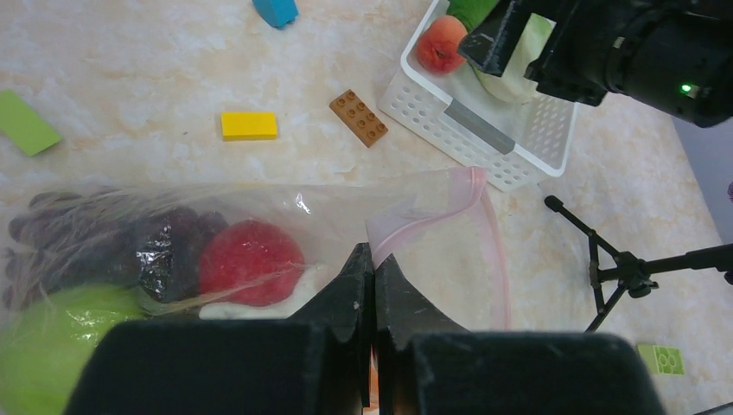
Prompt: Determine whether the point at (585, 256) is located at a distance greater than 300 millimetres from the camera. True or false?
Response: True

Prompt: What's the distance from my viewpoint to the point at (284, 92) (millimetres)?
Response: Approximately 397 millimetres

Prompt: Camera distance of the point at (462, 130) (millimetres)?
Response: Approximately 390 millimetres

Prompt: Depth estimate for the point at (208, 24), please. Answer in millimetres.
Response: Approximately 389 millimetres

